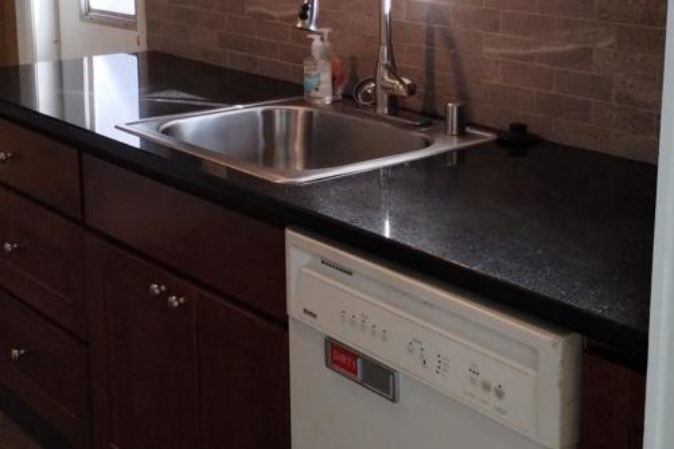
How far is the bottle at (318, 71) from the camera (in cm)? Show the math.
Edges: (319, 29), (318, 104)
Actual span: about 18.0 cm
Span in pixels = sqrt((319 - 318)^2 + (104 - 29)^2) = 75 px
Focal length: about 1120 px
Distance from the camera = focal length * actual span / span in pixels = 1120 * 18.0 / 75 = 268.8 cm
